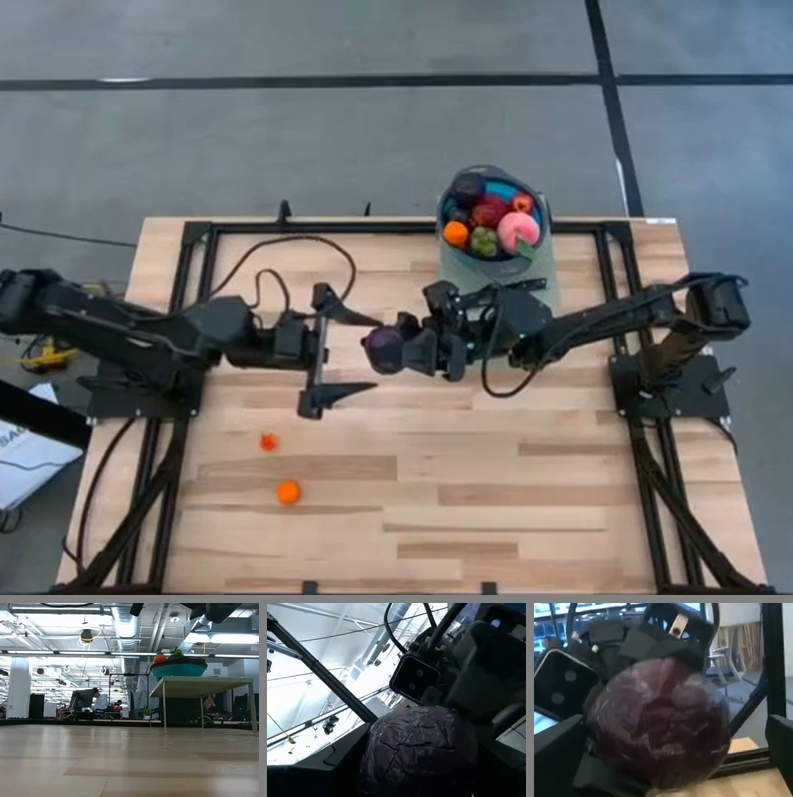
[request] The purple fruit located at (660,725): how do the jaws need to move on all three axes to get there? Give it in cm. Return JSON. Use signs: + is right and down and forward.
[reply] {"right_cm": -0.9, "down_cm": -0.4, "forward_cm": -0.7}
